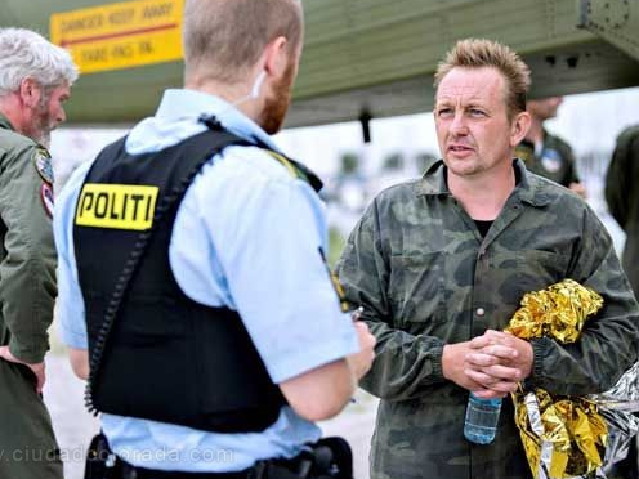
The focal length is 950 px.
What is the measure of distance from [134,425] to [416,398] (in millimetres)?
1067

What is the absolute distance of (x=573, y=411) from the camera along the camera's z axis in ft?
8.31

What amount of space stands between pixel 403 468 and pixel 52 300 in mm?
1163

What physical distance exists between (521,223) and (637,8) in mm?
1395

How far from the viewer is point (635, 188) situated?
17.4 feet

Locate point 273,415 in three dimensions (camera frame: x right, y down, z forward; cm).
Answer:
(-8, 30, 164)

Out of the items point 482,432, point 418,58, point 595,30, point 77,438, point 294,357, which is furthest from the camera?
point 77,438

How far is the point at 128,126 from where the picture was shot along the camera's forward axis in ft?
19.9

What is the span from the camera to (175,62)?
539 centimetres

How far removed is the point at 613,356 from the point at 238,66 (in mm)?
1413

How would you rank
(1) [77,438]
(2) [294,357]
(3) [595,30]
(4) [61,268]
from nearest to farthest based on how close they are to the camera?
(2) [294,357] < (4) [61,268] < (3) [595,30] < (1) [77,438]

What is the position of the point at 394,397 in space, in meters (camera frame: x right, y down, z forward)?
(0.20, 0.42, 2.52)

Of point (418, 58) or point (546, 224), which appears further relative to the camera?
point (418, 58)

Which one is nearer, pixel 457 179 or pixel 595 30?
pixel 457 179

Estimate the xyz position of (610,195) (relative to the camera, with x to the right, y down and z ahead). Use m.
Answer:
(1.67, -0.26, 5.42)

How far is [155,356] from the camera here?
1.63 metres

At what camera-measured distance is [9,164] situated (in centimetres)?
290

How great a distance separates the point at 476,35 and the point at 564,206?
176 centimetres

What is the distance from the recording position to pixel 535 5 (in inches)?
156

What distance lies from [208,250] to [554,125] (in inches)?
723

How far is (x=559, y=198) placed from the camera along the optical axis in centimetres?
263

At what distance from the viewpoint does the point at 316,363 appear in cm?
153

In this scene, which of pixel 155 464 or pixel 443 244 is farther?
pixel 443 244
